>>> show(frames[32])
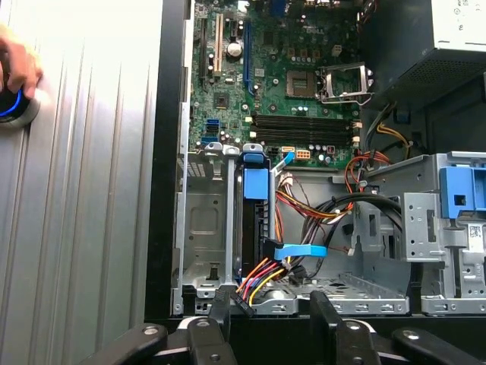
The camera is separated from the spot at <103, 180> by 41 centimetres.
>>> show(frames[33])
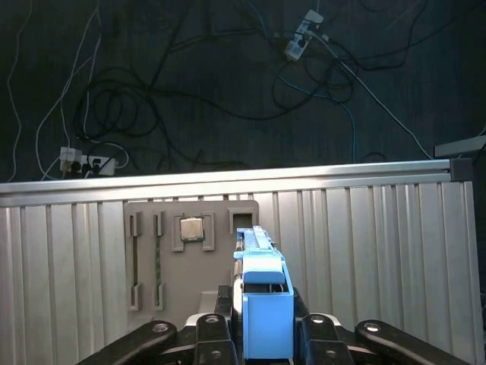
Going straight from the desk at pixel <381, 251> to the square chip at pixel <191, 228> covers 31 centimetres.
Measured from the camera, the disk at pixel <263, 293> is 13 centimetres away.
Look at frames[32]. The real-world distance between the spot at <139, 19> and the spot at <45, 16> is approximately 13 centimetres.
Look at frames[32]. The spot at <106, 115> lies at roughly 42 centimetres from the camera.
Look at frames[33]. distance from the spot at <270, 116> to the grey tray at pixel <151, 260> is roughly 100 centimetres
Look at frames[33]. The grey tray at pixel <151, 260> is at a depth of 47 centimetres.
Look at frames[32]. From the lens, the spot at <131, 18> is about 44 centimetres away.
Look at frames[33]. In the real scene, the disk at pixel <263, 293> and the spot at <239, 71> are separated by 132 centimetres, point to point.
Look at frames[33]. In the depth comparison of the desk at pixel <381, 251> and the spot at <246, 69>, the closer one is the desk at pixel <381, 251>.
